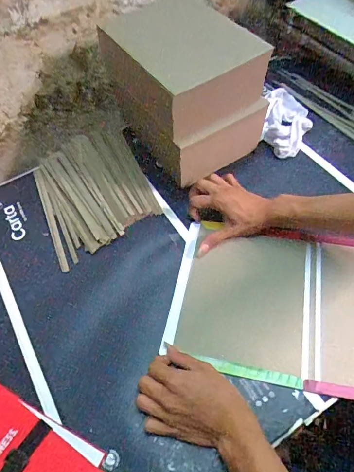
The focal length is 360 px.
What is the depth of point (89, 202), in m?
0.628
